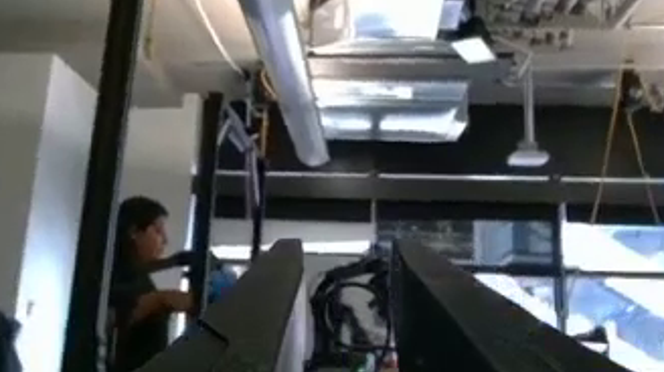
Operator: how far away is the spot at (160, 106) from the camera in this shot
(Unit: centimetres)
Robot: I'd say 366.8cm.
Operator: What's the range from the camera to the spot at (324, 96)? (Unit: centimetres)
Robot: Somewhere near 387.4cm.
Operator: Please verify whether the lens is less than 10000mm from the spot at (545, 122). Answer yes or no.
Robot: yes
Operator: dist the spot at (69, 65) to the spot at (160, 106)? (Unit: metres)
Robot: That's roughly 0.675m.
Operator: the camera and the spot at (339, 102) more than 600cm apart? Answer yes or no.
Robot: no
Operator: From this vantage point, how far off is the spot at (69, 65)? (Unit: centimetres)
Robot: It's 306.9cm away.
